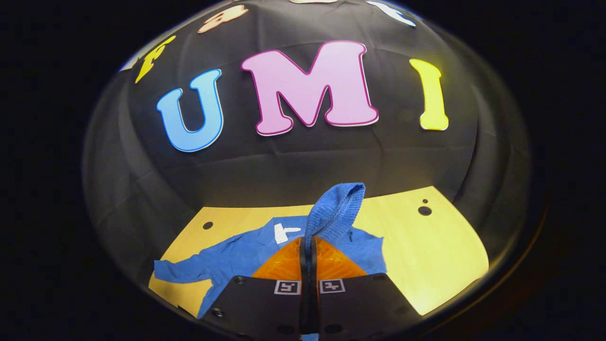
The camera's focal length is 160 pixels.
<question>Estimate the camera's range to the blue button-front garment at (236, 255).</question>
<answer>About 37.4 centimetres.</answer>
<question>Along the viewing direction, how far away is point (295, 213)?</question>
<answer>About 54.9 centimetres.</answer>
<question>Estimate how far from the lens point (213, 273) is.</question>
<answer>About 29.5 centimetres.</answer>
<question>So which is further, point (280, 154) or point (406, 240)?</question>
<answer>Point (280, 154).</answer>
